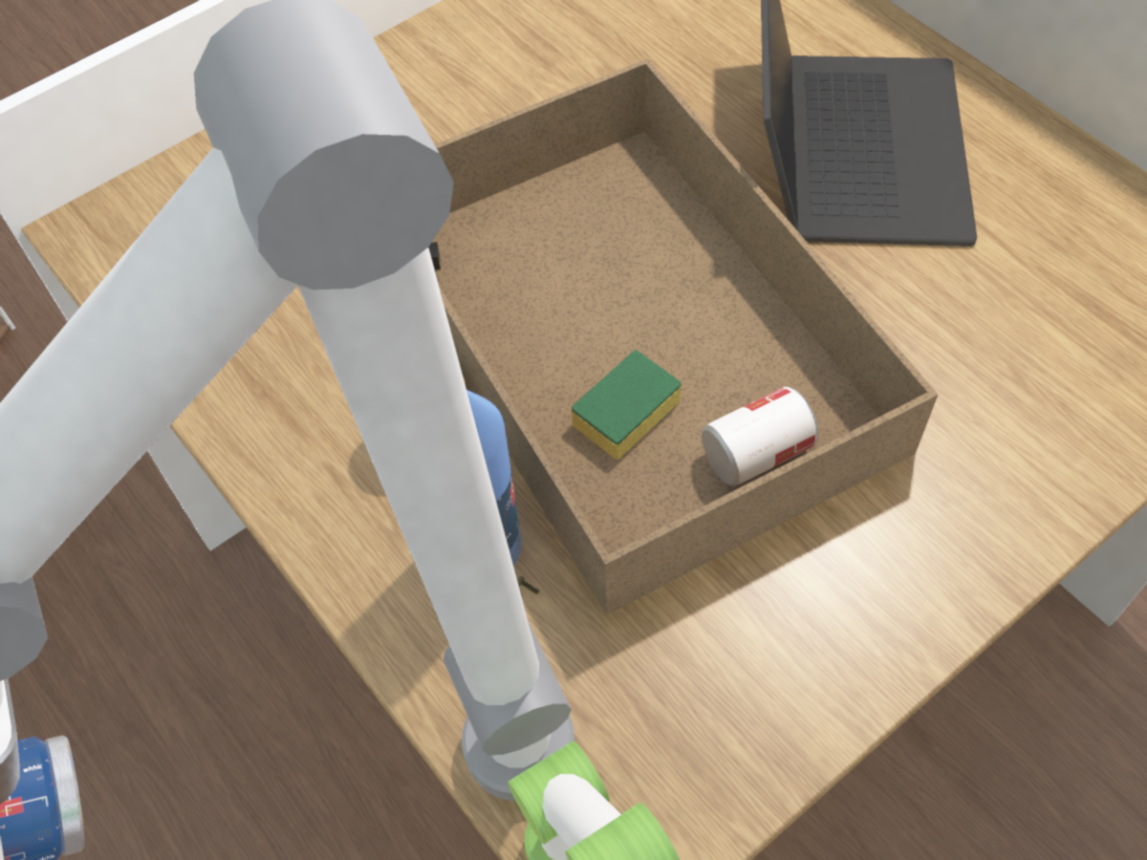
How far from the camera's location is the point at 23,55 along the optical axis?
319.5 centimetres

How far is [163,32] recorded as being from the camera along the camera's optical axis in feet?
5.169

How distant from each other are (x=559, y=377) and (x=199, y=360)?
93.6 cm

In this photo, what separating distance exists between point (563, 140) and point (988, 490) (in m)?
0.693

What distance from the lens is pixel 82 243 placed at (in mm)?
1613

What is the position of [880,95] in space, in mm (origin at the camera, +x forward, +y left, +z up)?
(1692, -419, 457)

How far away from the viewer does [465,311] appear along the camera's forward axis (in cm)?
152.8

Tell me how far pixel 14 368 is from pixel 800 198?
6.021 ft

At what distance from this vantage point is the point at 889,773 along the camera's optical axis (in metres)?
2.130

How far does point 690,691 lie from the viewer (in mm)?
1260

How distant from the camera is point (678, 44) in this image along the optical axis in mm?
1779

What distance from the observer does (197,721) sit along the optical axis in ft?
7.288

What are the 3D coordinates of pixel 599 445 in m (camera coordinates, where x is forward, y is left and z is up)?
(1.412, -0.030, -0.018)

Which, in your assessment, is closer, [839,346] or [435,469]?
[435,469]

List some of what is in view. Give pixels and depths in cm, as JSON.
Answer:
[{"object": "jar", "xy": [43, 804], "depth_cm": 83.3}, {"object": "laptop", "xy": [865, 144], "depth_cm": 164.4}]

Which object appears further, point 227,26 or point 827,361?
point 827,361

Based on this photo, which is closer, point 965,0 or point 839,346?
point 839,346

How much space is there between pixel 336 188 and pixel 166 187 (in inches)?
50.37
